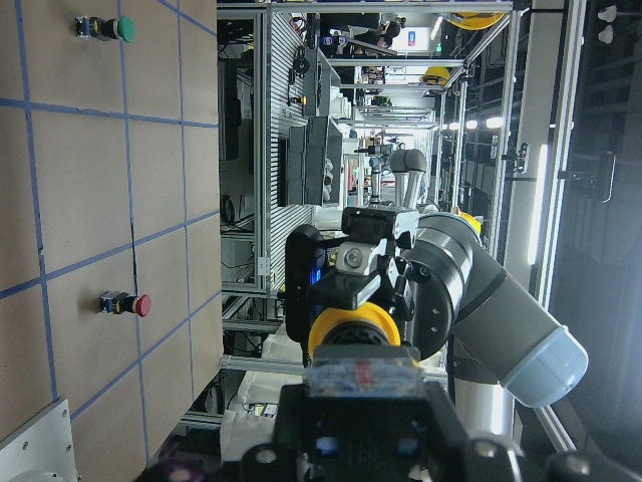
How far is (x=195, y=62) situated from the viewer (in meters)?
1.13

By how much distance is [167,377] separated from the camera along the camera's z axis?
3.546 ft

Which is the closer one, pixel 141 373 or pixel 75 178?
pixel 75 178

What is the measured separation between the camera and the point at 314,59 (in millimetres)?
2472

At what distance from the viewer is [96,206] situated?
2.561 feet

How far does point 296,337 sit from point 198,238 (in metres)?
0.94

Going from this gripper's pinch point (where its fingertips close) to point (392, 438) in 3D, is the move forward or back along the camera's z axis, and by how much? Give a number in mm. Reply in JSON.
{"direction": "back", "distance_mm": 31}

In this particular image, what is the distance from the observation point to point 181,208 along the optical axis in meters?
1.10

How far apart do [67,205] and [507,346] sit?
64.8cm

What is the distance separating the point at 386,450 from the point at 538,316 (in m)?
0.31

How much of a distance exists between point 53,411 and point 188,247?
52.6 cm

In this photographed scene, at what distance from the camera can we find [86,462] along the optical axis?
31.22 inches

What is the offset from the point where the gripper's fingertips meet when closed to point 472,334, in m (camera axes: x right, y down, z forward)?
(0.117, 0.023, 0.245)

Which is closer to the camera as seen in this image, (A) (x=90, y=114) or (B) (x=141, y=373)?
(A) (x=90, y=114)

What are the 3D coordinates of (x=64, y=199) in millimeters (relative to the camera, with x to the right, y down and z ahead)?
(-392, -66, 704)

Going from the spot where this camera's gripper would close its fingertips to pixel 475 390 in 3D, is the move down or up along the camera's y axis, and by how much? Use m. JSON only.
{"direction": "down", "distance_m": 0.103}

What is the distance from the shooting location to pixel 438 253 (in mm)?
313

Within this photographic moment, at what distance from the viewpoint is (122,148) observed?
84.8 centimetres

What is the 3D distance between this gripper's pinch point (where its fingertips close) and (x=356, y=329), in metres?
0.03

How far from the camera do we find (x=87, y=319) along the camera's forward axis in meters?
0.78

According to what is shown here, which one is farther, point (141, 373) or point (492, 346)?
point (141, 373)

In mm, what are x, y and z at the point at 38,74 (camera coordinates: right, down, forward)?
(-390, -230, 634)

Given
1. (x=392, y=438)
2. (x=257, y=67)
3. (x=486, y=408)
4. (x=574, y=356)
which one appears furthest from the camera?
(x=257, y=67)

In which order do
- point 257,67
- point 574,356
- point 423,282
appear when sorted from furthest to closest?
point 257,67, point 574,356, point 423,282

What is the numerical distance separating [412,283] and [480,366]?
277 millimetres

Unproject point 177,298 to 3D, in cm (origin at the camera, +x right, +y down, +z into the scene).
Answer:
(-35.1, 13.3, 111.2)

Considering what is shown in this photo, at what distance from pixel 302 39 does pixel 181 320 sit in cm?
182.8
